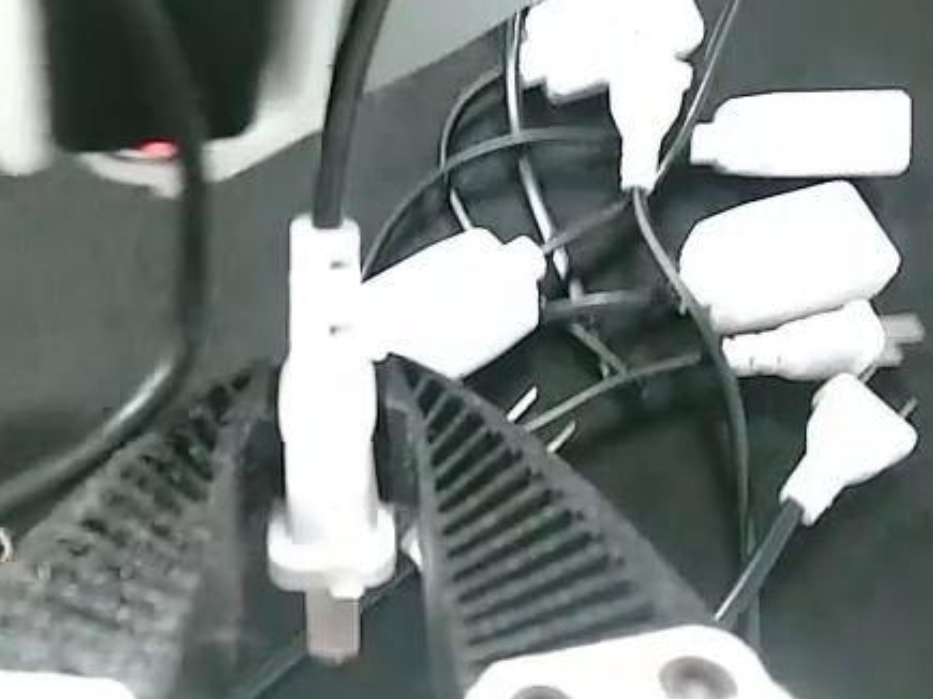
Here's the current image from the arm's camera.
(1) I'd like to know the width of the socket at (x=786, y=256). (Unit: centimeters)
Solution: 3.4 centimeters
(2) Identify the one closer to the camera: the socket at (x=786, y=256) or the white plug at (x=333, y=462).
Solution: The white plug
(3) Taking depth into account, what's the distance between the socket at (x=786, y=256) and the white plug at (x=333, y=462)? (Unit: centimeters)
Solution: 18.3 centimeters
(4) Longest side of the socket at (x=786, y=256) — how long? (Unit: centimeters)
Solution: 5.4 centimeters
